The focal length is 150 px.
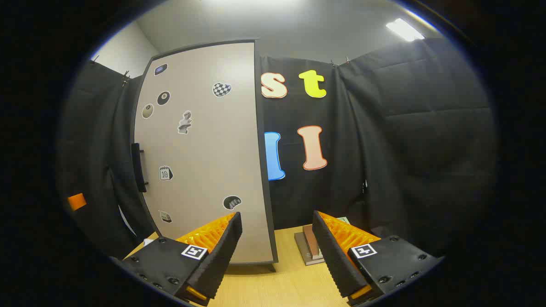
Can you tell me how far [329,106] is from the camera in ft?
3.385

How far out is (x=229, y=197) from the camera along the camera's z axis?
0.336 meters

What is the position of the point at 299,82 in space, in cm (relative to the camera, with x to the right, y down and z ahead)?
(22.4, -69.7, 112.4)

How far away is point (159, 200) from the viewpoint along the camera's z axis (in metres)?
0.294

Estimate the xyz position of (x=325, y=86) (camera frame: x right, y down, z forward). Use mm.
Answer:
(441, -643, 1062)

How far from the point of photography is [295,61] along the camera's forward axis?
1089 millimetres

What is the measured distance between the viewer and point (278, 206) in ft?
3.567

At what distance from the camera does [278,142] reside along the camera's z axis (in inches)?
42.30

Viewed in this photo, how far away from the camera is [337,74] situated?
0.928m

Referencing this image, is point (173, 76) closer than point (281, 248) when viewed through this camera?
Yes

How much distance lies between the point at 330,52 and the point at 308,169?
1.266m

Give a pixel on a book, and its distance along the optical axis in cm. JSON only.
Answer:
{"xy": [308, 246], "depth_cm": 58.7}

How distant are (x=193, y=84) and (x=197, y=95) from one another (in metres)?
0.047

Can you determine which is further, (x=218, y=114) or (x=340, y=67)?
(x=340, y=67)

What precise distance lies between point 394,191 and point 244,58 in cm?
92.8

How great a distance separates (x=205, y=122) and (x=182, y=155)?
0.108m

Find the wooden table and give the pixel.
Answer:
[280, 287]

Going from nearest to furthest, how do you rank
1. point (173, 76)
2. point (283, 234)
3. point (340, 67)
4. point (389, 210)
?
point (173, 76), point (389, 210), point (283, 234), point (340, 67)

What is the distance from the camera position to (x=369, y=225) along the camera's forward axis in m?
0.661
